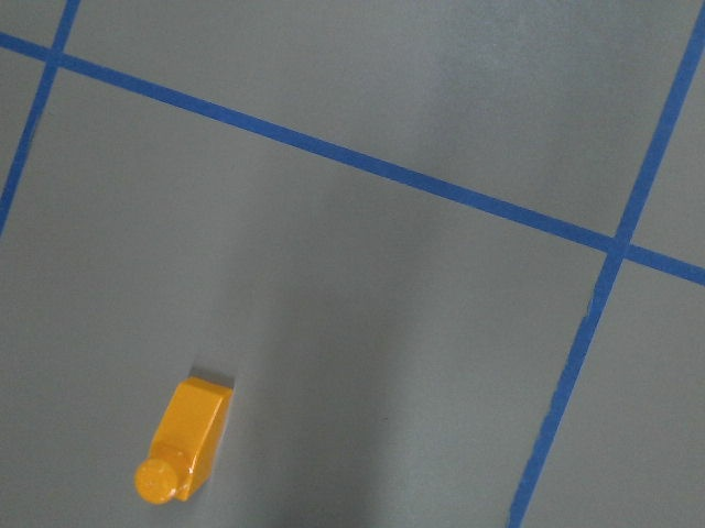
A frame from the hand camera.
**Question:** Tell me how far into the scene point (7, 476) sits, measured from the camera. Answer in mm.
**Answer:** 362 millimetres

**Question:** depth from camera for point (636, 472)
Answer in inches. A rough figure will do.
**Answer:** 12 inches

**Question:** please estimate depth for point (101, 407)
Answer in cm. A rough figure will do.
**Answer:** 35 centimetres

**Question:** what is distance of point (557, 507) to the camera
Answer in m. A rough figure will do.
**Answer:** 0.32 metres

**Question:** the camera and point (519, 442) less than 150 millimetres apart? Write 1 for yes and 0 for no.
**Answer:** 0

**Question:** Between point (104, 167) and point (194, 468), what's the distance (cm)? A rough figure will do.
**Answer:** 21 centimetres

